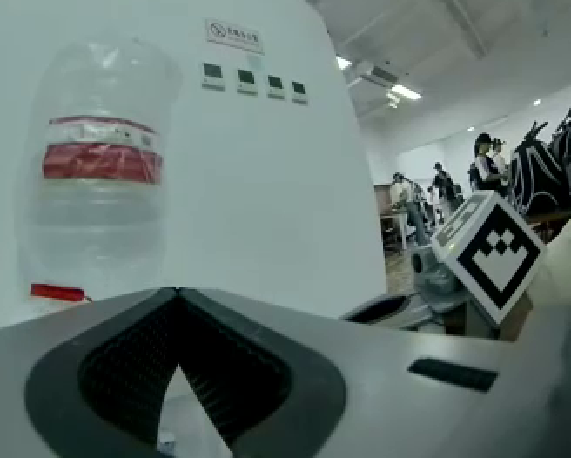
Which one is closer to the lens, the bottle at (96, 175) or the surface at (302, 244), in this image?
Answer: The bottle at (96, 175)
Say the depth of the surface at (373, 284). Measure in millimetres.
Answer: 1251 mm
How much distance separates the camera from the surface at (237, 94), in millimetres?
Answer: 814 mm
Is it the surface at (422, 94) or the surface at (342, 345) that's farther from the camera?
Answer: The surface at (422, 94)
